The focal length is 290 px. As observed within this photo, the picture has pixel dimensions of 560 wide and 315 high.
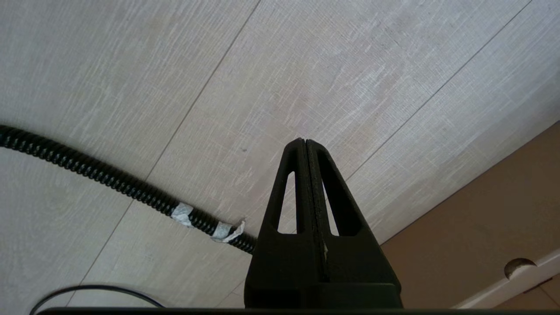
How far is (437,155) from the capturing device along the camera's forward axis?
35.4cm

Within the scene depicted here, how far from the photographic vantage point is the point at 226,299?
1.562 feet

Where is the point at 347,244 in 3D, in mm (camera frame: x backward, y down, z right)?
(-80, 24, 19)

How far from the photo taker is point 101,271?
1.376 ft

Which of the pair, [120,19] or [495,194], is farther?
[495,194]

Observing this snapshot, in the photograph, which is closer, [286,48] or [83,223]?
[286,48]

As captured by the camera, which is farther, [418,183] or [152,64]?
[418,183]

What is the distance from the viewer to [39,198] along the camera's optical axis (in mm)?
345

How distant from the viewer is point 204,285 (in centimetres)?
45.2

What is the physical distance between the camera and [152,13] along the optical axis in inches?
9.81

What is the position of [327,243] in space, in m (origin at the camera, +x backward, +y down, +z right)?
(-0.080, 0.023, 0.013)

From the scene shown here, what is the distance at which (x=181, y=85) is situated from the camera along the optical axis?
11.26 inches

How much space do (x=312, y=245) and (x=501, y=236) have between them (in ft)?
1.125

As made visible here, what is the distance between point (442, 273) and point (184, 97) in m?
0.361

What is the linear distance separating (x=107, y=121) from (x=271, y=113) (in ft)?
0.574

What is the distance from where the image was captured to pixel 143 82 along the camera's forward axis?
28.1cm

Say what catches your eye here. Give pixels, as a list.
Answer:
- corrugated cable [110, 177]

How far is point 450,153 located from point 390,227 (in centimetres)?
13.4
